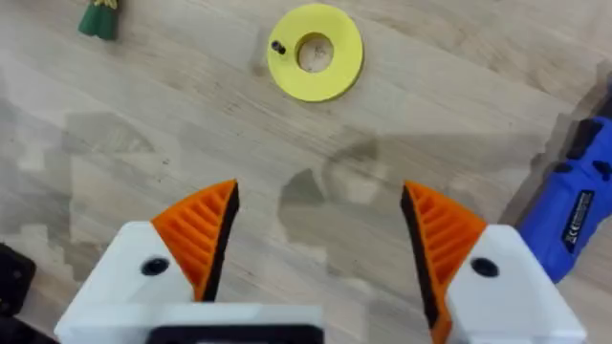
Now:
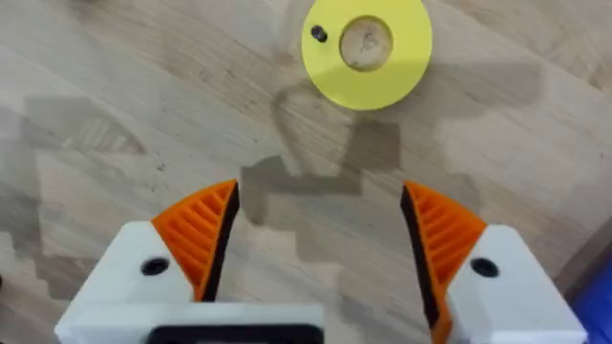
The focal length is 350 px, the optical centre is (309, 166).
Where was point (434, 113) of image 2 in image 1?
[374, 102]
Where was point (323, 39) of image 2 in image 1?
[282, 51]
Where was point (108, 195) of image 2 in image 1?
[124, 188]
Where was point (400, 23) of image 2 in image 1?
[337, 35]
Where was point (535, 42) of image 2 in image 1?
[443, 42]
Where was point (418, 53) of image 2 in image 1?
[353, 56]
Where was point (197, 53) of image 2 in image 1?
[193, 71]
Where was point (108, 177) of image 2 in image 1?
[125, 173]
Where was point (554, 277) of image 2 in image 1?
hidden
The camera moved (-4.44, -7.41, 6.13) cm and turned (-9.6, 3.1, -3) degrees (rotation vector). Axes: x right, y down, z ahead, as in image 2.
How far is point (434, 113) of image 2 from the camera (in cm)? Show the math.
Match in image 1: (374, 102)
Lens distortion: small
With the camera's turn undone = (374, 102) rotated by (9.6, -3.1, 3) degrees = (362, 43)
Disparity in x = 362 − 434 = -72 px
Pixels from centre = 362 − 309 = 53 px
Depth = (focal length × move right − pixels from centre × move ahead) / disparity = (350 × (-4.44) − 53 × 6.13) / (-72) = (-1554 − 324.89) / (-72) = -1878.89 / (-72) = 26.1 cm
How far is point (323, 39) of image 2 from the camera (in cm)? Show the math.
Match in image 1: (282, 51)
Lens distortion: small
With the camera's turn undone = (282, 51) rotated by (9.6, -3.1, 3) degrees = (268, -21)
Disparity in y = -21 − 39 = -60 px
Pixels from centre = -21 − 166 = -187 px
Depth = (focal length × move down − pixels from centre × move ahead) / disparity = (350 × (-7.41) − (-187) × 6.13) / (-60) = (-2593.5 − (-1146.31)) / (-60) = -1447.19 / (-60) = 24.1 cm
